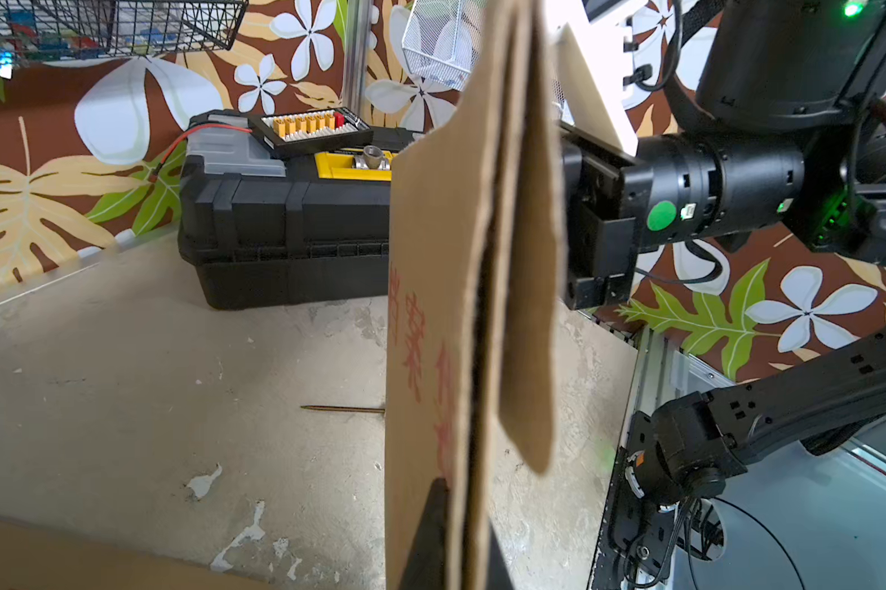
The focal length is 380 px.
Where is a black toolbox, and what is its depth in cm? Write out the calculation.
Pixel: (283, 237)
Edges: (281, 304), (285, 160)
Size in the image = √((285 - 281)² + (304 - 160)²) = 144 px
Physical size ≈ 18.3 cm
Depth = focal length · physical size / size in the image = 380 · 18.3 / 144 = 48.3 cm
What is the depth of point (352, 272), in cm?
53.1
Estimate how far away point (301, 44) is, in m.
0.659
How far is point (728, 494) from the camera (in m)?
0.527
